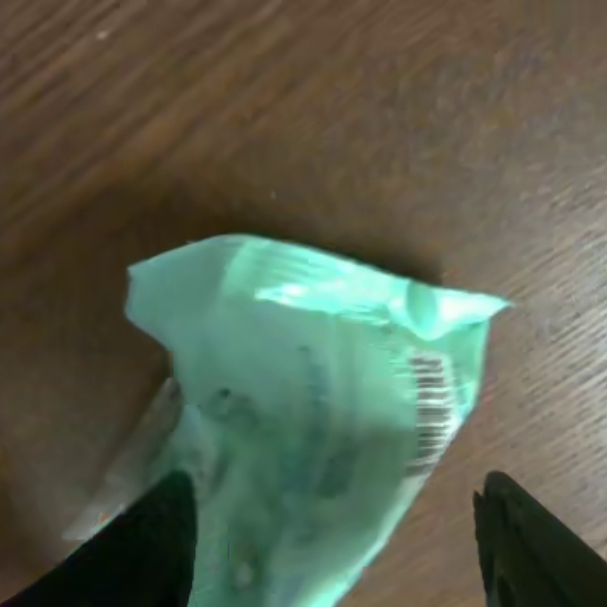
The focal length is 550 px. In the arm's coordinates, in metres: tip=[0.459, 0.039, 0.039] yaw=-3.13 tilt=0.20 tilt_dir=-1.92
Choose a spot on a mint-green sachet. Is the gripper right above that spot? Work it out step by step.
Mint-green sachet: at (326, 348)
Going straight down, the gripper lands at: (321, 432)
Error right in the image ≈ 0.001 m
Error up in the image ≈ 0.018 m
Image right, in the arm's axes = (cos(yaw), sin(yaw)) = (cos(-3.13), sin(-3.13)) = (-1.000, -0.012)
Image up, in the arm's axes = (-sin(yaw), cos(yaw)) = (0.012, -1.000)
Move = error right × image right + error up × image up = 0.001 × (-1.000, -0.012) + 0.018 × (0.012, -1.000) = (-0.001, -0.018) m
Target = tip + move = (0.459, 0.039) + (-0.001, -0.018) = (0.458, 0.021) m
Length of the move = √((-0.001)² + (-0.018)²) = 0.018 m
Lined up (within 0.02 m)? 0.018 < 0.02, so yes
